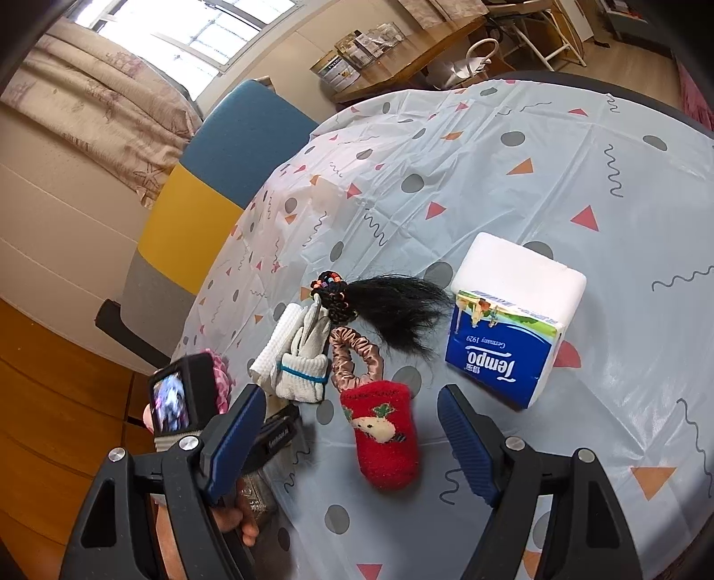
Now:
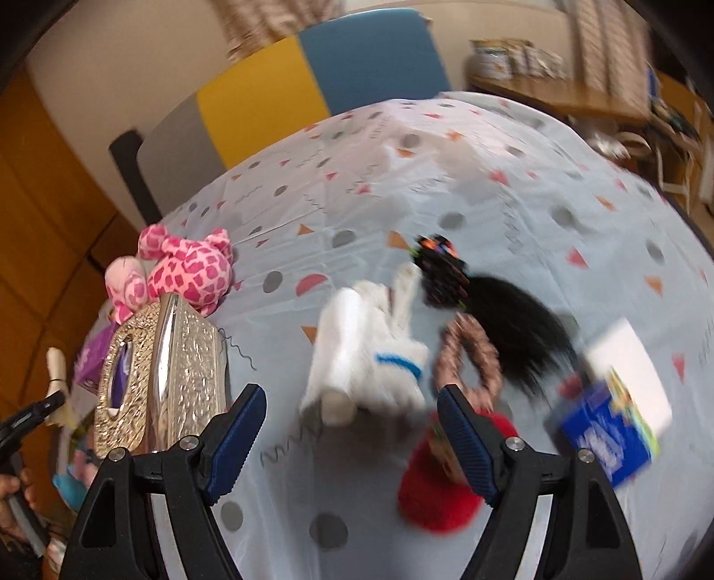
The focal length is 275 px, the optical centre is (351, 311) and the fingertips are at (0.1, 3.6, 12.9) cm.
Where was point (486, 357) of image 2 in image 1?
[363, 349]
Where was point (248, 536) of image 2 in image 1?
[296, 549]
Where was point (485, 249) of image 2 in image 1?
[364, 257]
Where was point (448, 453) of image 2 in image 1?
[366, 425]
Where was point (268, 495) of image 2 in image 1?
[296, 511]
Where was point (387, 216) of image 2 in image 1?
[296, 277]
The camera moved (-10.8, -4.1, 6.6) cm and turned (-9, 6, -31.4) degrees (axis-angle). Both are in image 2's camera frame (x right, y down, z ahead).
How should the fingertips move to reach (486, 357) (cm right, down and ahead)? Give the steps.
In image 1: (363, 349)
Lens distortion: too large to triangulate
Estimated depth ≈ 18.3 cm
Right of the camera ≈ 10.0 cm
Down from the camera ≈ 3.4 cm
Offset = (right, down, depth) - fingertips = (10.0, 3.4, 18.3) - (0.1, 3.6, 12.9) = (9.9, -0.2, 5.4) cm
Between the fingers? no
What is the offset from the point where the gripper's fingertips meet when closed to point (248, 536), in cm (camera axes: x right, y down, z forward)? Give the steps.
In image 1: (296, 549)
Lens distortion: too large to triangulate
Estimated depth ≈ 15.9 cm
Right of the camera ≈ -8.6 cm
Down from the camera ≈ 18.8 cm
Offset = (right, down, depth) - fingertips = (-8.6, 18.8, 15.9) - (0.1, 3.6, 12.9) = (-8.7, 15.2, 3.0) cm
Between the fingers? no
